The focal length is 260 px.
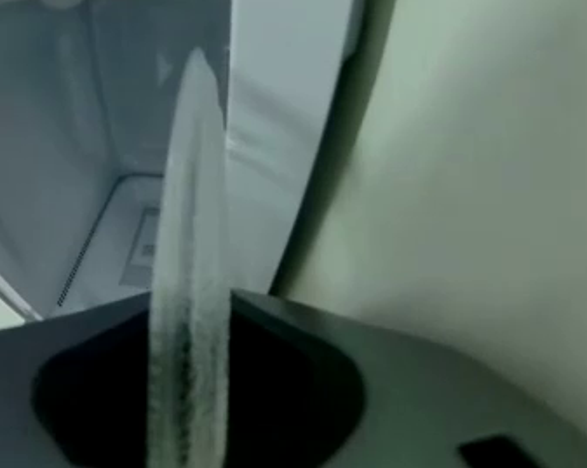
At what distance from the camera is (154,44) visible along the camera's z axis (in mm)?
217

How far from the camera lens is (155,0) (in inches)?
6.97

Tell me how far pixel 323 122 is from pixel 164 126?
31.6 centimetres

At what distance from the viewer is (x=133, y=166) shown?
0.346m

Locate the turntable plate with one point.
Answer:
(190, 223)

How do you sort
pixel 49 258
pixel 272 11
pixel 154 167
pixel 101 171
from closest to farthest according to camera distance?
pixel 272 11, pixel 49 258, pixel 101 171, pixel 154 167

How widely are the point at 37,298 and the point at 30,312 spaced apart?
1.8 cm

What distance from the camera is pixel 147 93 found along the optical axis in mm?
265

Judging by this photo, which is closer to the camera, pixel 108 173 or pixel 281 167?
pixel 281 167

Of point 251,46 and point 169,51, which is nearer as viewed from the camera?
point 251,46

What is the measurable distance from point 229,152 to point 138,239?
0.287 m

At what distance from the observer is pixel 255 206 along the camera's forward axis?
0.125 meters

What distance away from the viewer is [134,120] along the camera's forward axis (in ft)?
0.955

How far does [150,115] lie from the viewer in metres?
0.293

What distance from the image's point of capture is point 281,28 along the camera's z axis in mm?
56

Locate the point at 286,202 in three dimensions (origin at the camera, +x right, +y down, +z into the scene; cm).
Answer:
(-0.3, -1.4, 12.5)

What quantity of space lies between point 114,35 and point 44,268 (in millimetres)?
278

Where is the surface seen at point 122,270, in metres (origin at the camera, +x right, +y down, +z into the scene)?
(-0.205, 0.057, 0.287)
